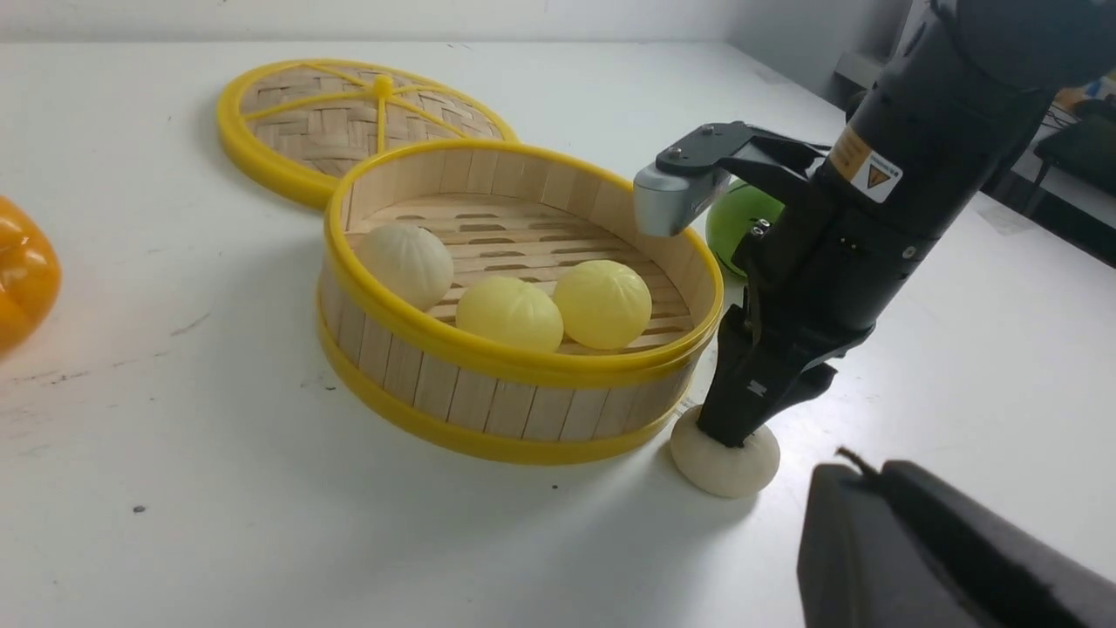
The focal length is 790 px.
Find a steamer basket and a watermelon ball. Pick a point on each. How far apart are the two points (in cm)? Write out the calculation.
Steamer basket: pixel (525, 210), depth ≈ 53.0 cm
Watermelon ball: pixel (745, 206), depth ≈ 54.7 cm
Offset in the image plane ≈ 15.2 cm
Depth offset = 54.7 - 53.0 = 1.7 cm
Total distance = √(offset in the image plane² + depth offset²) = √(15.2² + 1.7²) = 15.3 cm
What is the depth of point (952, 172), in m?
0.275
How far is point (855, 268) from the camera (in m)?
0.307
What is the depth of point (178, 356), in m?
0.385
